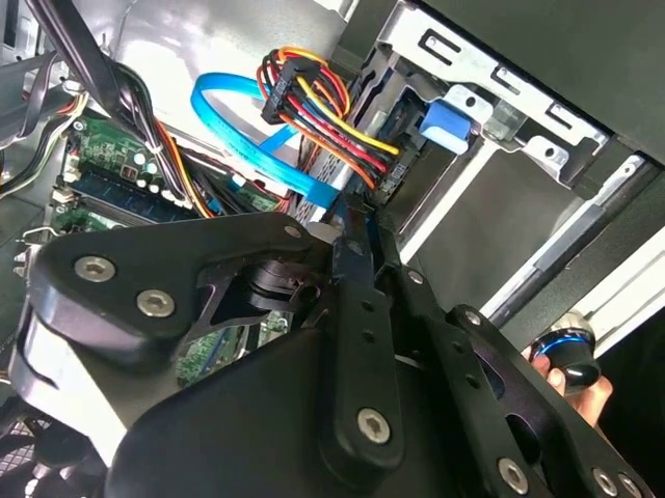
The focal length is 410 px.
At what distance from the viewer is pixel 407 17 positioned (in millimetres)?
110

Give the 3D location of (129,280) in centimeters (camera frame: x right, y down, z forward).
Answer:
(-3.5, 0.6, 7.0)

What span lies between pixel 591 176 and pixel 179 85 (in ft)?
0.828

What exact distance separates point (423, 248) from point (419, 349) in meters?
0.198

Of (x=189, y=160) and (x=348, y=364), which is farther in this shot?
(x=189, y=160)

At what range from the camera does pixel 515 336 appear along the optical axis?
17.1 cm

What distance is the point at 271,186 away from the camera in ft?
0.931

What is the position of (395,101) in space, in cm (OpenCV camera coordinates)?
(2.3, -5.2, 14.6)

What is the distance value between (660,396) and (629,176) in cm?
49.6

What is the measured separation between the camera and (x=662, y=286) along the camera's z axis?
1.275ft

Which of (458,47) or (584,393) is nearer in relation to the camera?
(458,47)

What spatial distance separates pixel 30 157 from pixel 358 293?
30.6 centimetres

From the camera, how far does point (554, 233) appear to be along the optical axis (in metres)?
0.157

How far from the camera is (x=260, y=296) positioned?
0.108 metres

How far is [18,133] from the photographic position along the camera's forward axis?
20.9cm

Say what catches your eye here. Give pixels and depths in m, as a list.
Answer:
- dark plug [392,184]: 0.152 m

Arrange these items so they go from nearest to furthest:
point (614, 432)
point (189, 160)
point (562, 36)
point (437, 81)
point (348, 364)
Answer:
point (348, 364)
point (562, 36)
point (437, 81)
point (189, 160)
point (614, 432)

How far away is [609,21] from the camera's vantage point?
10.9 centimetres
